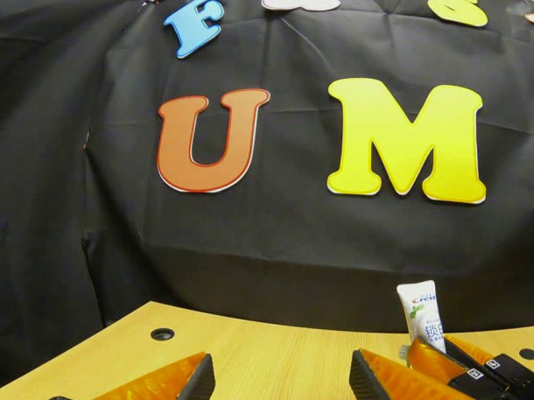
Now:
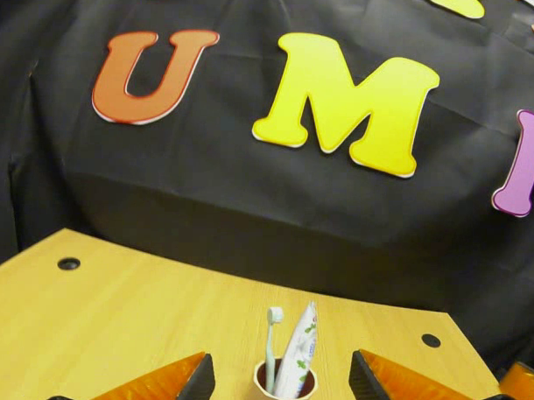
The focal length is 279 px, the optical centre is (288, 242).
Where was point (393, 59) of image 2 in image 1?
[436, 88]
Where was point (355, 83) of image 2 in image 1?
[411, 120]
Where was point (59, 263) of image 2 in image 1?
[152, 334]
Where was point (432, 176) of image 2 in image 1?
[501, 195]
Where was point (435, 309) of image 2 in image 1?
[527, 324]
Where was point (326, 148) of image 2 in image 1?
[400, 190]
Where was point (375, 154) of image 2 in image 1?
[447, 187]
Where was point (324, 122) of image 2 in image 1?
[393, 164]
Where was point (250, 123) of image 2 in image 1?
[324, 178]
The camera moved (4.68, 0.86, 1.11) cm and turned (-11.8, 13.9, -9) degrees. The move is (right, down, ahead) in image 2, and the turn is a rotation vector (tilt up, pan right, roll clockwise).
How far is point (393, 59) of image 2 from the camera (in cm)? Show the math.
Same point in image 1: (436, 88)
Lens distortion: too large to triangulate
Depth by eye ≈ 42.1 cm
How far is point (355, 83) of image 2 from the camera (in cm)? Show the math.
Same point in image 1: (411, 120)
Lens distortion: too large to triangulate
Depth by eye ≈ 44.9 cm
